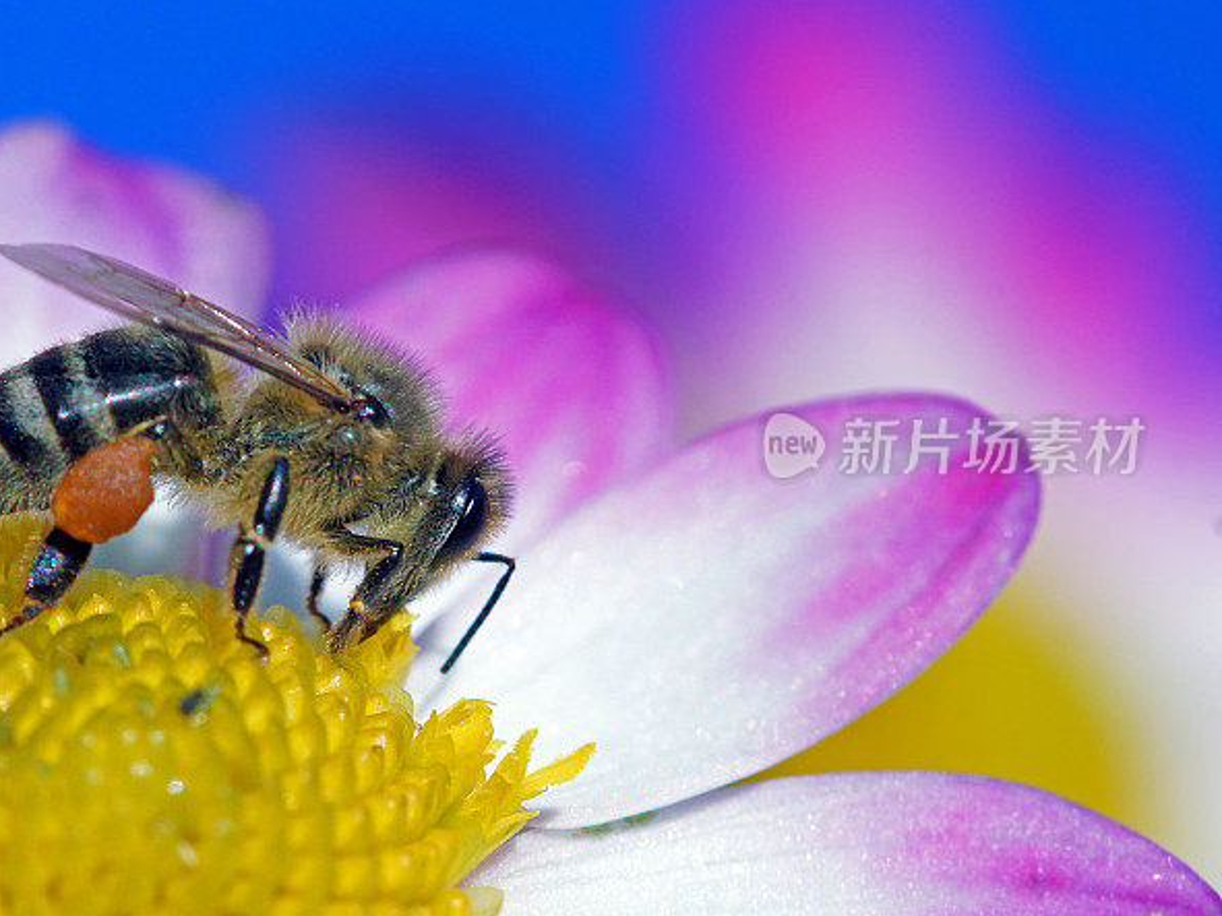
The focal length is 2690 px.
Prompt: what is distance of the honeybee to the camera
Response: 5.7 cm

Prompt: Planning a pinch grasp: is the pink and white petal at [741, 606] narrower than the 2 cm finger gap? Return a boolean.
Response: true

